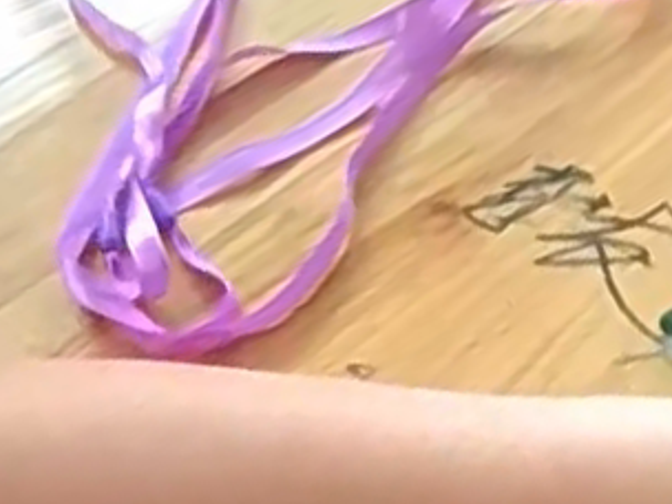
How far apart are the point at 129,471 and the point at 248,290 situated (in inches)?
4.98

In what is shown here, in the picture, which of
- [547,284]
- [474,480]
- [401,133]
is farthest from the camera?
[401,133]

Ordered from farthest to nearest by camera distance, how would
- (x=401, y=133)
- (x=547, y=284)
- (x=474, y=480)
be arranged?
(x=401, y=133) → (x=547, y=284) → (x=474, y=480)

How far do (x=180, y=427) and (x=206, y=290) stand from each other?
0.410 ft

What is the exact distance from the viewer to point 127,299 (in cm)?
39.5

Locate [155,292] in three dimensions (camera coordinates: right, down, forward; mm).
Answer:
(-53, 12, 401)

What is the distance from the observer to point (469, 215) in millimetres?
425

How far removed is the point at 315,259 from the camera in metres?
0.410

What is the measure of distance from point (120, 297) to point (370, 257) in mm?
77

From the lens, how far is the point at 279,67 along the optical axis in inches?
18.58

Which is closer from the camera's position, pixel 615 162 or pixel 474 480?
pixel 474 480

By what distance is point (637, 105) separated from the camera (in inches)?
18.01

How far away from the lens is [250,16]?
0.523 m

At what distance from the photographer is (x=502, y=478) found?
0.273 m

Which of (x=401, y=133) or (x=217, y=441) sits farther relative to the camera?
(x=401, y=133)

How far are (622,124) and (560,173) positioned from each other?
3.3 cm

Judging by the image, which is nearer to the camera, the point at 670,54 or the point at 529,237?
the point at 529,237

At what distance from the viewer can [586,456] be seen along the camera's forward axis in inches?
10.69

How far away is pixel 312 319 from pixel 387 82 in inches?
3.97

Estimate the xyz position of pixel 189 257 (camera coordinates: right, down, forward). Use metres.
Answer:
(-0.045, 0.002, 0.416)

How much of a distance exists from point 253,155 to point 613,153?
0.118 meters

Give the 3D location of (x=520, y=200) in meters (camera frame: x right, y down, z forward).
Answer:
(0.058, -0.016, 0.428)

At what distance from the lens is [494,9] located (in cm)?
48.4
